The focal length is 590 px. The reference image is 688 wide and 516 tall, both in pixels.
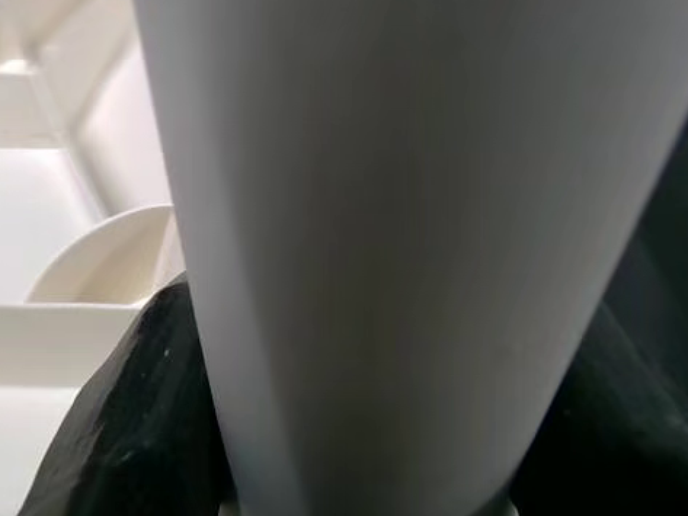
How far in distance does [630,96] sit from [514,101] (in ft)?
0.036

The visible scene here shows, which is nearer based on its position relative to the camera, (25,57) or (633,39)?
(633,39)

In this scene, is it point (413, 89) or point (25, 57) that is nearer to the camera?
point (413, 89)

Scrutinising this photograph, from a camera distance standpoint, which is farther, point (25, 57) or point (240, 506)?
point (25, 57)

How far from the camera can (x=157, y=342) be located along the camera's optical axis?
0.063m

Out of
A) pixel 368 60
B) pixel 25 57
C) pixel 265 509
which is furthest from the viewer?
pixel 25 57

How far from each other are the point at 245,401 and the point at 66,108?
0.736 feet

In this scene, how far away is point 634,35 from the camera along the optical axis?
46 millimetres

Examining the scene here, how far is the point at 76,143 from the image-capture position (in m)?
0.221

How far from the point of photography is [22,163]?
8.32 inches

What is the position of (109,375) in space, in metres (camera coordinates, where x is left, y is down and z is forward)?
(0.024, 0.012, 0.061)

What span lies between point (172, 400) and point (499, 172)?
0.037m

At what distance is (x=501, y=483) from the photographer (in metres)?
0.063

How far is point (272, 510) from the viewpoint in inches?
2.52

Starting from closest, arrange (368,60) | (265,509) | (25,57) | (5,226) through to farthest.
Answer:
(368,60) < (265,509) < (5,226) < (25,57)

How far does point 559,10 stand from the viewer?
0.141ft

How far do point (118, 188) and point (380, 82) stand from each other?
17.6 cm

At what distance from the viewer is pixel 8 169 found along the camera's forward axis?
0.209m

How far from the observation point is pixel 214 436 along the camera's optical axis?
0.207ft

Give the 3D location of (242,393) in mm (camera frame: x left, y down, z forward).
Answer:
(10, 13, 58)

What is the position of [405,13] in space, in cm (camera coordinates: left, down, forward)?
(-0.4, -1.8, 4.2)

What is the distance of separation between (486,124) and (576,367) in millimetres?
27
